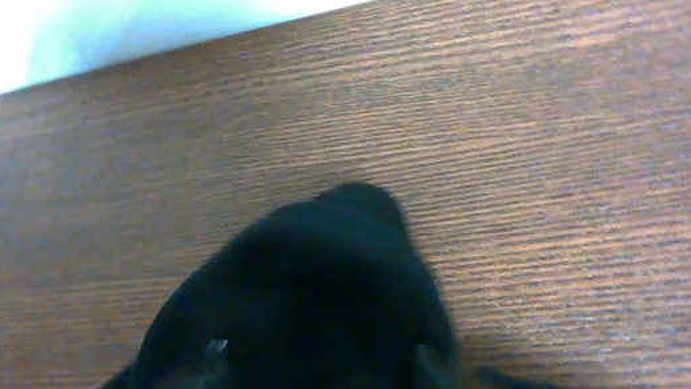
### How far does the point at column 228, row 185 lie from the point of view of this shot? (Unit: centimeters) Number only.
13.4

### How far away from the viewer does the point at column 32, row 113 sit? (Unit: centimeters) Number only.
16.6

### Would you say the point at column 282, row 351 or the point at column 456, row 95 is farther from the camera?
point at column 456, row 95

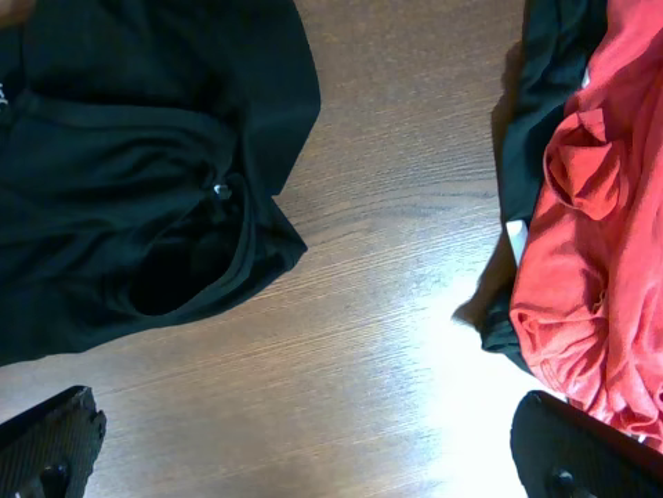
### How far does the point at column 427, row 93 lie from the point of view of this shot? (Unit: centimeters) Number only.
31.8

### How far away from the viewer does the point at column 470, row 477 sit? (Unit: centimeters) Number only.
41.6

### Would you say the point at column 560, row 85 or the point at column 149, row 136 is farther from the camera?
point at column 560, row 85

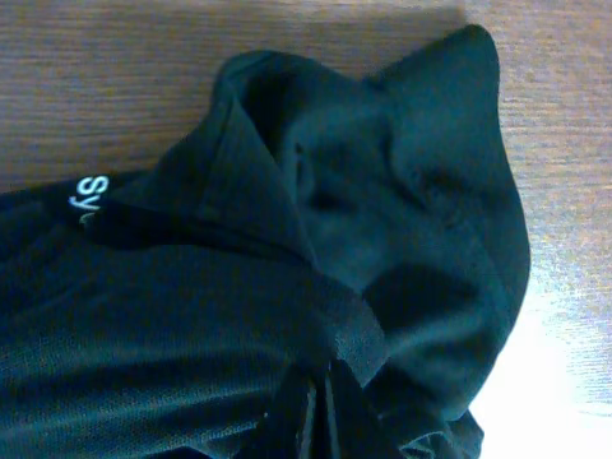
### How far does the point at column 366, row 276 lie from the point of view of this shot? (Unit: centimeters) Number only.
19.6

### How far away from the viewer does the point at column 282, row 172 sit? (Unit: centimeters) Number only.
17.8

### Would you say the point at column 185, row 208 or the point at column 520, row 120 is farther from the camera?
point at column 520, row 120

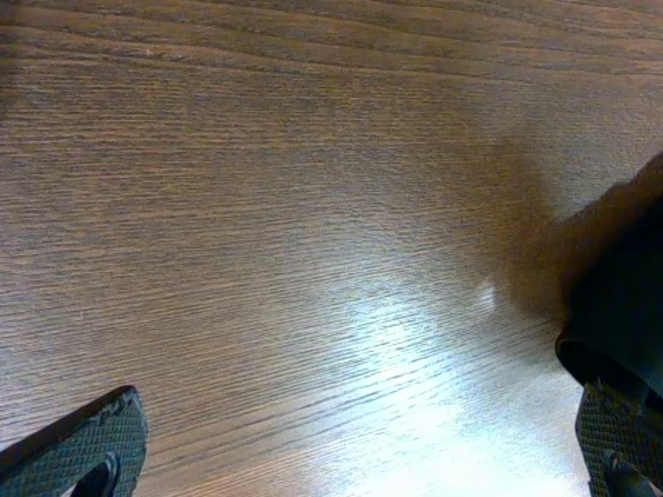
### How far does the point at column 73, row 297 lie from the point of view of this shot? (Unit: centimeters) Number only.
14.9

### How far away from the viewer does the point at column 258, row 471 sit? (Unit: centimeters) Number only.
21.7

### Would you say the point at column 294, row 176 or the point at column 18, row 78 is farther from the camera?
point at column 294, row 176

